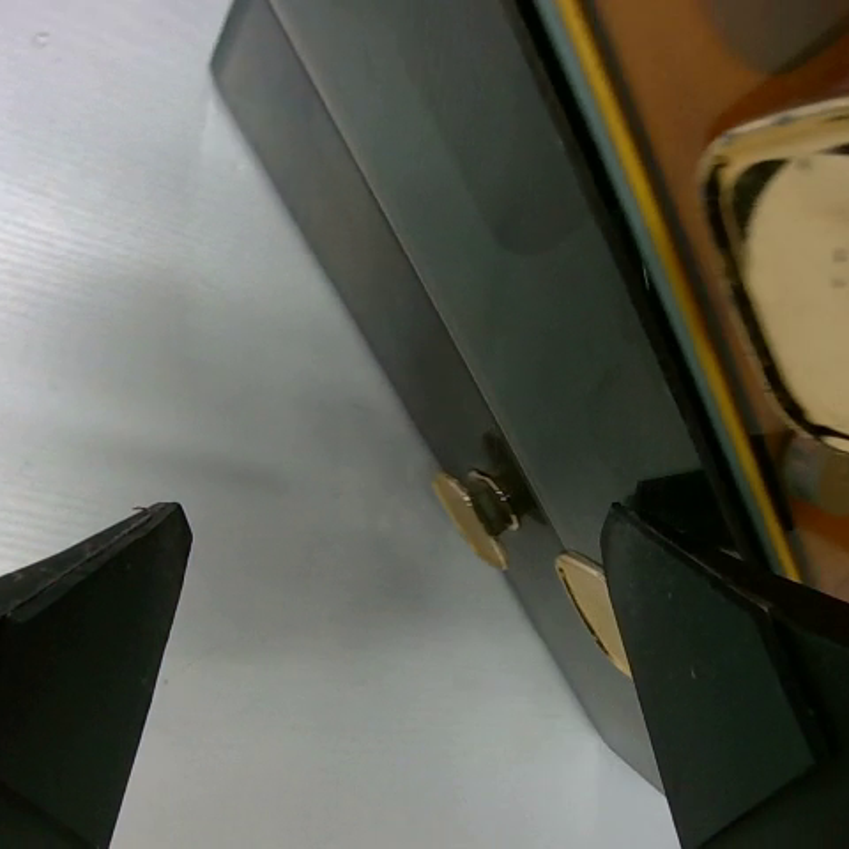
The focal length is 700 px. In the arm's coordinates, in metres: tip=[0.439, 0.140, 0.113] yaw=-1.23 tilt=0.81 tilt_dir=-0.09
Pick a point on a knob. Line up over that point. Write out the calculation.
Knob: pixel (476, 513)
Going straight down, the gripper lands at: (273, 442)
Offset right in the image ≈ 0.052 m
Offset up in the image ≈ -0.018 m
Image right, in the arm's axes = (cos(yaw), sin(yaw)) = (cos(-1.23), sin(-1.23)) = (0.334, -0.942)
Image up, in the arm's axes = (-sin(yaw), cos(yaw)) = (0.942, 0.334)
Move = offset right · image right + offset up · image up = 0.052 · (0.334, -0.942) + (-0.018) · (0.942, 0.334) = (0.000, -0.055) m
Target = tip + move = (0.439, 0.140) + (0.000, -0.055) = (0.439, 0.085) m
Length of the move = √(0.000² + (-0.055)²) = 0.055 m
Lined up before moving (within 0.02 m)? 0.055 ≥ 0.02, so no
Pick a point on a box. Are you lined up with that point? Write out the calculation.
Box: pixel (416, 267)
Going straight down, the gripper lands at: (273, 442)
Offset right in the image ≈ 0.015 m
Offset up in the image ≈ 0.055 m
Image right, in the arm's axes = (cos(yaw), sin(yaw)) = (cos(-1.23), sin(-1.23)) = (0.334, -0.942)
Image up, in the arm's axes = (-sin(yaw), cos(yaw)) = (0.942, 0.334)
Move = offset right · image right + offset up · image up = 0.015 · (0.334, -0.942) + 0.055 · (0.942, 0.334) = (0.057, 0.004) m
Target = tip + move = (0.439, 0.140) + (0.057, 0.004) = (0.496, 0.144) m
Length of the move = √(0.057² + 0.004²) = 0.057 m
Lined up (within 0.02 m)? 0.057 ≥ 0.02, so no
